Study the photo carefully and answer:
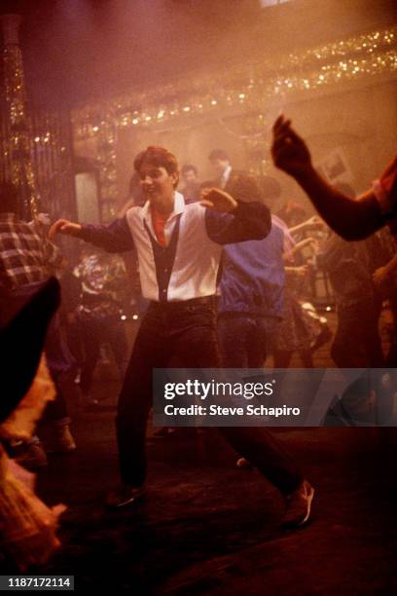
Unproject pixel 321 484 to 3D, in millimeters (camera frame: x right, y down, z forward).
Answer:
(761, 1153, 4648)

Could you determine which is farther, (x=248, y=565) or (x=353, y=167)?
(x=353, y=167)

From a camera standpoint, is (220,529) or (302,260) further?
(302,260)

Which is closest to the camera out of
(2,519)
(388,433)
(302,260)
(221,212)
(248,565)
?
(2,519)

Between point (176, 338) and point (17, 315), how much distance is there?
8.91 ft

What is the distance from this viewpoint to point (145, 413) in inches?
167

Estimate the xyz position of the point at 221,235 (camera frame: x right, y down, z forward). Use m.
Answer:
(0.13, -0.34, 4.12)

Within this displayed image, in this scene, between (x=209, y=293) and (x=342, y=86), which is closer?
(x=209, y=293)

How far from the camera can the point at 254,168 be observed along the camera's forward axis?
11.5 m

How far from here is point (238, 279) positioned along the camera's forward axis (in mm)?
5984

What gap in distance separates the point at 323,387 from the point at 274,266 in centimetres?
205

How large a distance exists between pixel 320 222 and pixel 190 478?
10.2 ft

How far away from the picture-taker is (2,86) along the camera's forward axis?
1143cm

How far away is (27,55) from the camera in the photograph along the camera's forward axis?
1182 cm

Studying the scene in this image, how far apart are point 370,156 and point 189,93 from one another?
3011 millimetres

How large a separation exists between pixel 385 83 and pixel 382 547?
28.6ft

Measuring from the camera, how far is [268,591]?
3.03 meters

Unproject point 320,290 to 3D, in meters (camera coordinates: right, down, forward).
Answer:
(1.87, -0.11, 11.53)

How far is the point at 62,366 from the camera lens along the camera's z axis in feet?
20.3

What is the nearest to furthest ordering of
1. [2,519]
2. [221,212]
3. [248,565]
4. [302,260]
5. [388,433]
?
[2,519], [248,565], [221,212], [388,433], [302,260]

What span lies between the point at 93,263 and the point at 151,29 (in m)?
4.74

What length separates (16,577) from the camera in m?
2.57

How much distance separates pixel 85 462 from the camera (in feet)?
18.5
